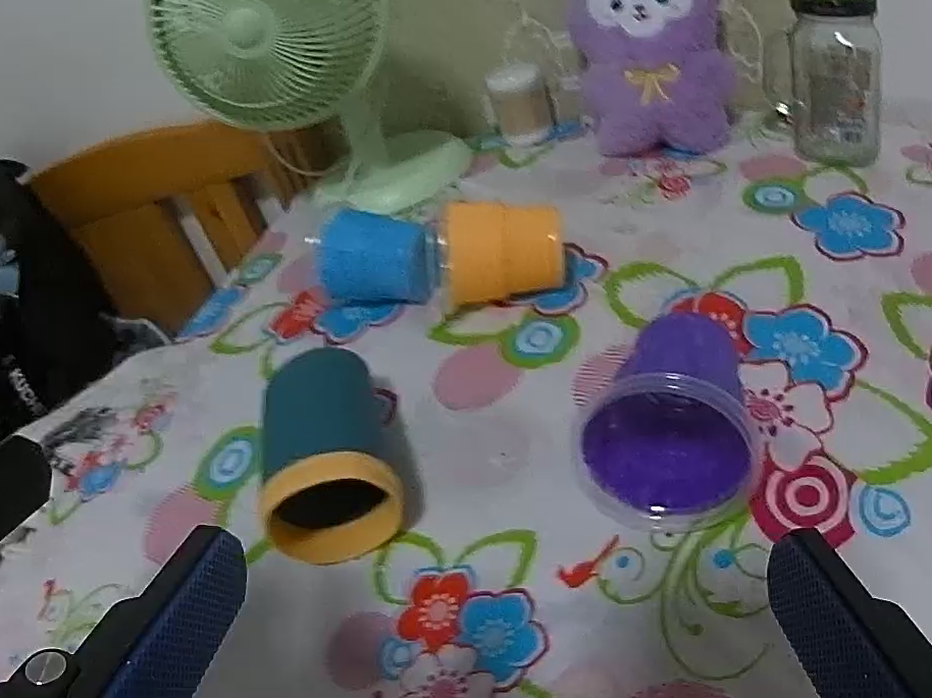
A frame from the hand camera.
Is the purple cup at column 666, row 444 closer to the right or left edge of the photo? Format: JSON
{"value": "right"}
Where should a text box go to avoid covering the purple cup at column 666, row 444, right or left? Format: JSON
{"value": "left"}
